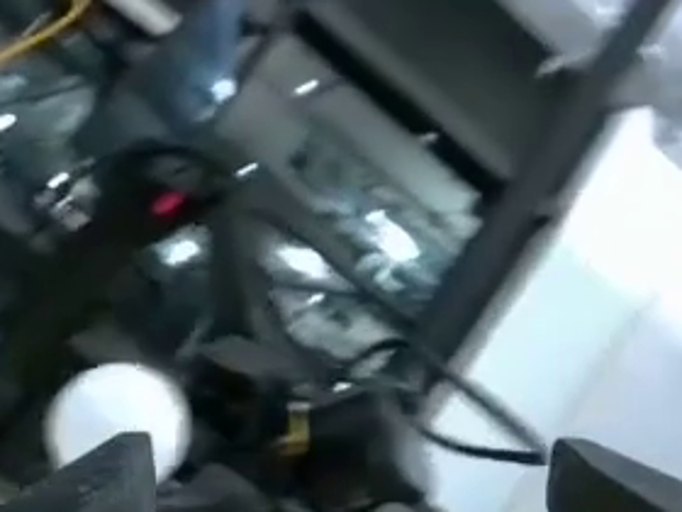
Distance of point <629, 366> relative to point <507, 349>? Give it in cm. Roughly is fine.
45 cm
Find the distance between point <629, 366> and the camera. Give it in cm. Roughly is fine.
307 cm
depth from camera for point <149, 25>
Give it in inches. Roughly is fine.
109 in
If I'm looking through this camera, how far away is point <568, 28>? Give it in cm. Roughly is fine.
315 cm
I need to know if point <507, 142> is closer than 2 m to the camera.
No
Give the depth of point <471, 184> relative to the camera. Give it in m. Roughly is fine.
3.20 m
